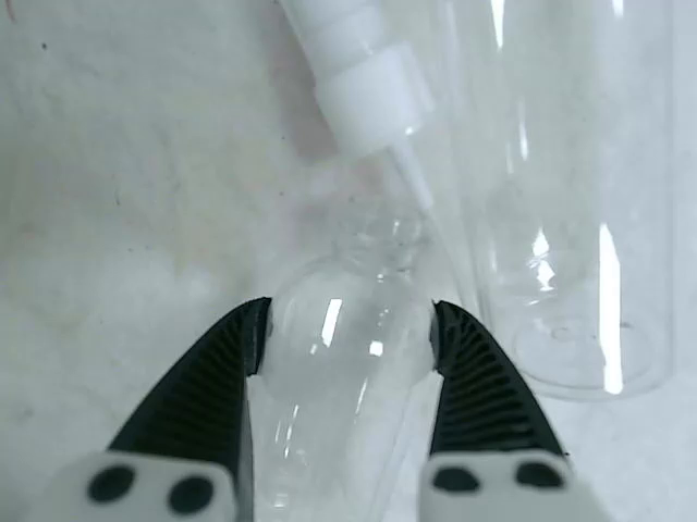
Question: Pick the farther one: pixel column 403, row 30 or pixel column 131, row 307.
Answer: Pixel column 131, row 307.

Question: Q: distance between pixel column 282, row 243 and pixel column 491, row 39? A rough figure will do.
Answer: 7 centimeters.

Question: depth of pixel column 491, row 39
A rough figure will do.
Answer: 10 centimeters.

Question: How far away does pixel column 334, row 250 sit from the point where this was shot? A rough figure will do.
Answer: 13 centimeters.

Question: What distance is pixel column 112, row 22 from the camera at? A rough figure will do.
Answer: 10 centimeters.

